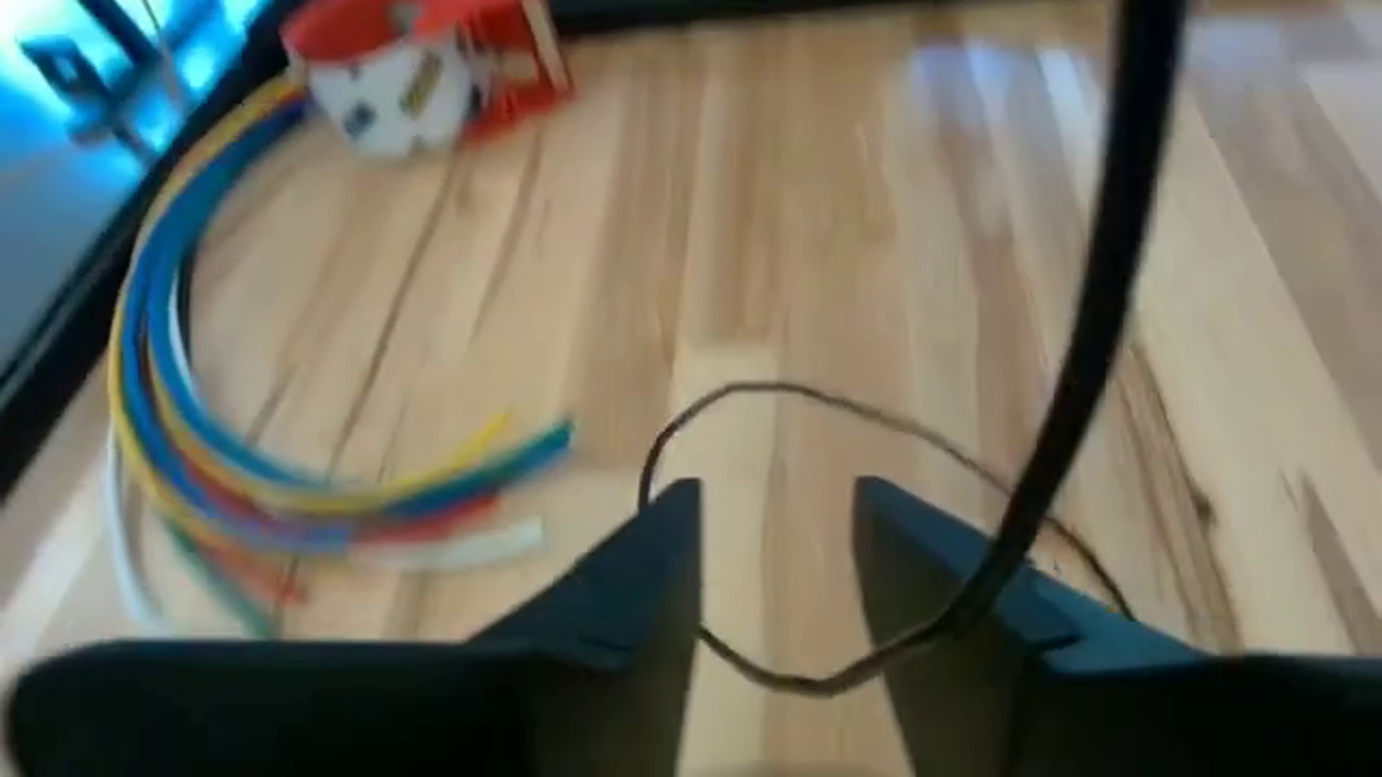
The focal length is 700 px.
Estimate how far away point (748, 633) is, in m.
0.210
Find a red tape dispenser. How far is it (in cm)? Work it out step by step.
Location: (428, 72)
Opposite edges: (303, 78), (568, 78)
Apparent size = 568 - 303 = 265 px
Physical size ≈ 12.8 cm
Distance from the camera = focal length × physical size / apparent size = 700 × 12.8 / 265 = 33.8 cm
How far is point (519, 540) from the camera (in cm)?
23.4
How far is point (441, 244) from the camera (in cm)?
32.6
